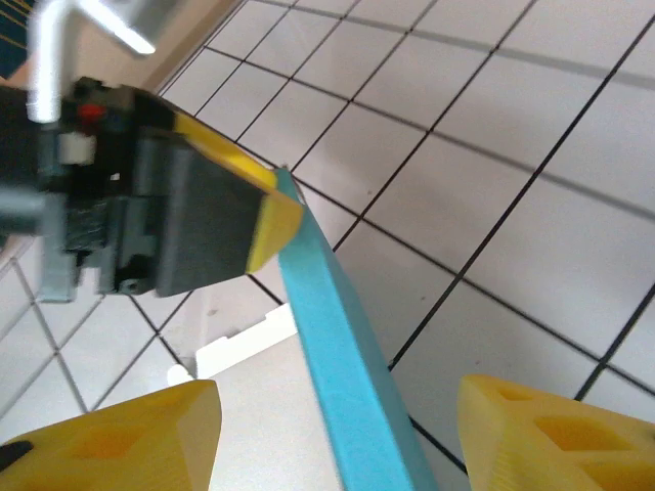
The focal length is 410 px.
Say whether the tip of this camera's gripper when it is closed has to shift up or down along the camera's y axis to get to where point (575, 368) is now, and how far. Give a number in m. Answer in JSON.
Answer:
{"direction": "down", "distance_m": 0.037}

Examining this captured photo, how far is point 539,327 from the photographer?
25.8 centimetres

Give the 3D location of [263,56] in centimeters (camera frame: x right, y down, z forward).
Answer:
(-8.1, -24.7, 51.4)

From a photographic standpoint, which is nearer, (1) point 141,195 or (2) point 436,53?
(1) point 141,195

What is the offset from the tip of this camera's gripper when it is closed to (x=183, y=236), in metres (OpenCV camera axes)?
(-0.055, -0.039, 0.055)

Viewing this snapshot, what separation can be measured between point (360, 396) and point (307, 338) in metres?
0.033

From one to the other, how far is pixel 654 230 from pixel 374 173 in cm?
20.7

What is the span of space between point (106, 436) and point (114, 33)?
0.408 feet

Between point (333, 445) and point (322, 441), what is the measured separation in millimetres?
146

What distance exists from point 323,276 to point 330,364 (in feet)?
0.132

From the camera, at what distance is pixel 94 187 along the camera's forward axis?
5.58 inches

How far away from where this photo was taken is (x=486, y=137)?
13.08 inches

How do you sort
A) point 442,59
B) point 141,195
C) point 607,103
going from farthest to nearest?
point 442,59 → point 607,103 → point 141,195

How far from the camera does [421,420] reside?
26.3 cm

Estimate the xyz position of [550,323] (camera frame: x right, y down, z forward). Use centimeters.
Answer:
(14.2, 4.7, 25.6)

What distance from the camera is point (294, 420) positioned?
0.296 meters

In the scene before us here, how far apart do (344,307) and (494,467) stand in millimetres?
110

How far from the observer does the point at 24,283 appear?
518mm

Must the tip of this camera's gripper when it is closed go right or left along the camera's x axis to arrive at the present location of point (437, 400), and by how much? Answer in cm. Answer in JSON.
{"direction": "right", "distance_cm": 7.0}

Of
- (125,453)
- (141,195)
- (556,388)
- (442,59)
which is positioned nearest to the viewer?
(125,453)

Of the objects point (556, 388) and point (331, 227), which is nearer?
point (556, 388)

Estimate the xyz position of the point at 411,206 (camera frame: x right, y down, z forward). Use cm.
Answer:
(7.0, -3.6, 33.4)

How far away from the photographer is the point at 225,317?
0.362m

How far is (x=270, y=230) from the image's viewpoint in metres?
0.164

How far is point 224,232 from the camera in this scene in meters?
0.154

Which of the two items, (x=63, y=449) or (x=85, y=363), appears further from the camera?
(x=85, y=363)

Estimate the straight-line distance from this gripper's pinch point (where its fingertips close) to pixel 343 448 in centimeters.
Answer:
6.7
